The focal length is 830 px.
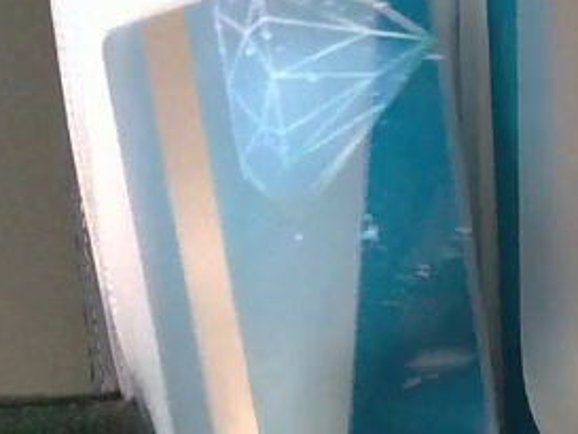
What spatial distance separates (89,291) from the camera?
166 millimetres

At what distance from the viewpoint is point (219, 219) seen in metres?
0.104

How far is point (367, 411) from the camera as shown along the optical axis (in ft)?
0.317

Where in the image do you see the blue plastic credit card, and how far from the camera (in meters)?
(316, 308), 0.097 meters

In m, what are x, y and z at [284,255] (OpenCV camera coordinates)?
(0.000, 0.005, 0.098)

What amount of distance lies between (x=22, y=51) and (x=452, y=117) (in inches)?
4.81

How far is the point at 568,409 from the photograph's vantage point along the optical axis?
0.281ft

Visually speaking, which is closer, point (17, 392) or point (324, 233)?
point (324, 233)

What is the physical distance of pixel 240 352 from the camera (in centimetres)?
10.6

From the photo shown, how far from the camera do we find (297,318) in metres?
0.098

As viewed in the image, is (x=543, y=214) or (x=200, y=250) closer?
(x=543, y=214)

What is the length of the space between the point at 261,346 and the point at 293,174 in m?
0.023

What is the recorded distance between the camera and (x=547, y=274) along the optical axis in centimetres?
8.7

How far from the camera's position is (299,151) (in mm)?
94

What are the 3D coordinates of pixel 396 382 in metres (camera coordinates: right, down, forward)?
(0.013, 0.019, 0.096)

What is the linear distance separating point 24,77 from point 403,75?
11.6cm

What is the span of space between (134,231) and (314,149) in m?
0.034

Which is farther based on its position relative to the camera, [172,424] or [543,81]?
[172,424]
